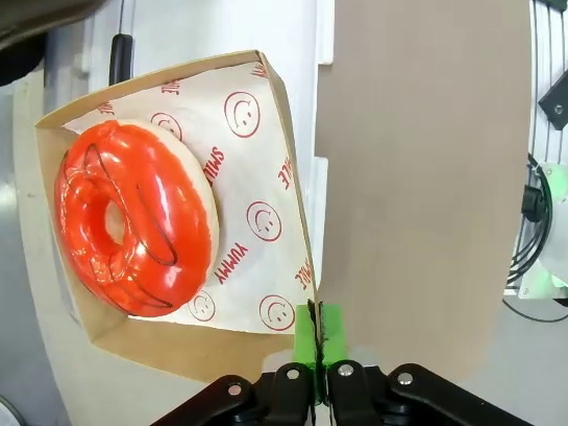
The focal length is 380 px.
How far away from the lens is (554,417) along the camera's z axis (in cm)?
77.4

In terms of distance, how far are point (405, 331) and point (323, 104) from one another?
0.30 m

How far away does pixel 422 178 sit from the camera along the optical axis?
0.41 meters

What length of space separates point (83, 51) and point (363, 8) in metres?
0.34

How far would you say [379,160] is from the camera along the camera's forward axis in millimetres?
410

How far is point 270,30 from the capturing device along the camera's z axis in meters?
0.38

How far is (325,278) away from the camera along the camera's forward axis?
1.479 ft

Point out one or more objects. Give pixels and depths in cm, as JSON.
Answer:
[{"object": "red-glazed donut", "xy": [137, 216], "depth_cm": 13.3}, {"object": "brown cardboard tray", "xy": [266, 170], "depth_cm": 14.4}]

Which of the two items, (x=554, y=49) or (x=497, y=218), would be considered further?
(x=554, y=49)

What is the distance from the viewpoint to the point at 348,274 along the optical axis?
0.45 meters

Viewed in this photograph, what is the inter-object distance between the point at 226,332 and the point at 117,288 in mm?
59

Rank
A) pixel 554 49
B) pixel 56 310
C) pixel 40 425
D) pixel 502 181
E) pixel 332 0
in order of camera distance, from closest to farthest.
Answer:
pixel 332 0 → pixel 502 181 → pixel 554 49 → pixel 56 310 → pixel 40 425

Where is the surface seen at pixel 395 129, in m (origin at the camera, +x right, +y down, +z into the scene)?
(0.123, -0.092, 0.399)

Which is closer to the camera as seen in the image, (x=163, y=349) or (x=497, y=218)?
(x=163, y=349)

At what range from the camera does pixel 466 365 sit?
458mm

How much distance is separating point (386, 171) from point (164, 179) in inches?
12.79

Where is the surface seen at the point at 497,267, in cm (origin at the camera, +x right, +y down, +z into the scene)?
(27.0, 6.9, 42.1)

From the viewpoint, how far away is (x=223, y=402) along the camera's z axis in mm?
91
